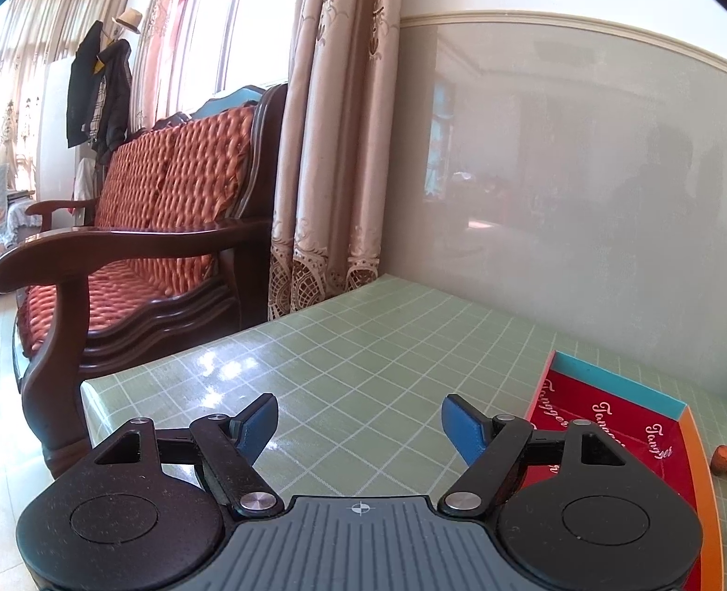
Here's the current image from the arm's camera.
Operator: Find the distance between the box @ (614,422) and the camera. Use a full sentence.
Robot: The box @ (614,422) lies at roughly 10.5 inches from the camera.
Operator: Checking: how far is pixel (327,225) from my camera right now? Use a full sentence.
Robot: The distance from the camera to pixel (327,225) is 24.7 inches.
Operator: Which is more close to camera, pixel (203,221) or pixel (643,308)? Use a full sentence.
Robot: Checking pixel (203,221) against pixel (643,308), the one with less depth is pixel (643,308).
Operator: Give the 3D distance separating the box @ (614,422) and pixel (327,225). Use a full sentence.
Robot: The straight-line distance between the box @ (614,422) and pixel (327,225) is 21.3 inches.
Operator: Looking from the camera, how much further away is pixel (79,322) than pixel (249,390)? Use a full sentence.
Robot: Along the optical axis, pixel (79,322) is offset behind pixel (249,390) by 5.7 inches.
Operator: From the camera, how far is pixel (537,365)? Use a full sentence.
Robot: The image puts pixel (537,365) at a depth of 15.2 inches.
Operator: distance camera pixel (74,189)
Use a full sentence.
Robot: The depth at pixel (74,189) is 59.8 inches.
